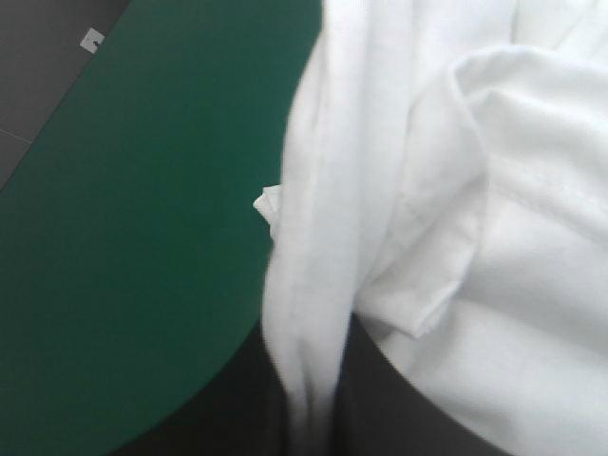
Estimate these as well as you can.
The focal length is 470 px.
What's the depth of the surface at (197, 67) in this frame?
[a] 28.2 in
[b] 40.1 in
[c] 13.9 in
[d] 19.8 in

c

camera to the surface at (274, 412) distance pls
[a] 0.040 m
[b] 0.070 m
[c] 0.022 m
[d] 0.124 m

b

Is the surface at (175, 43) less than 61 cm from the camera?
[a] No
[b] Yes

b

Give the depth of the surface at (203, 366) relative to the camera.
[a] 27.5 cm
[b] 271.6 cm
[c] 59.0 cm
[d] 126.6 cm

a

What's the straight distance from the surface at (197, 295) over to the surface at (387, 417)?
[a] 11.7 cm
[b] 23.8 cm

b

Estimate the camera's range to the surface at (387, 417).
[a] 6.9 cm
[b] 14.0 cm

a

